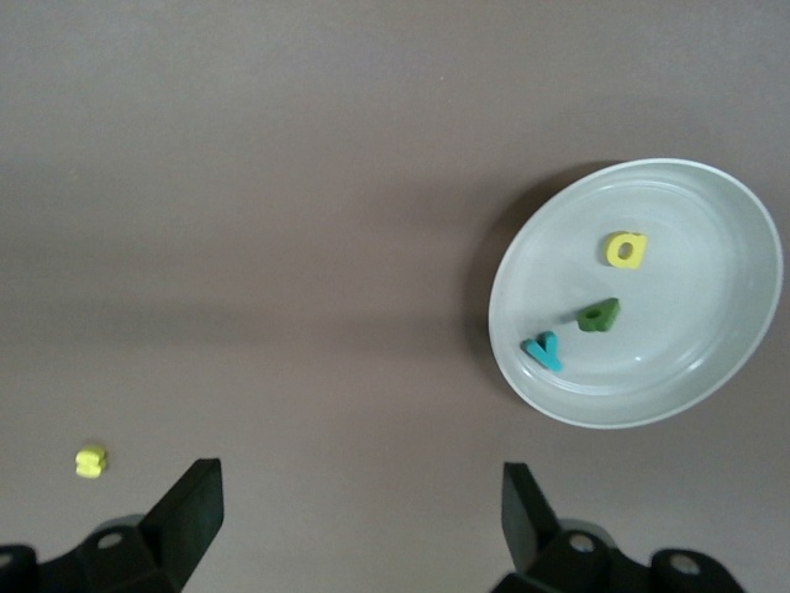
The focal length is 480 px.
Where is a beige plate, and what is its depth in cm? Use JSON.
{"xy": [716, 370], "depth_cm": 35.0}
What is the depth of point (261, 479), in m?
0.406
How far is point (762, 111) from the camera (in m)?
0.301
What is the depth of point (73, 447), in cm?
39.0
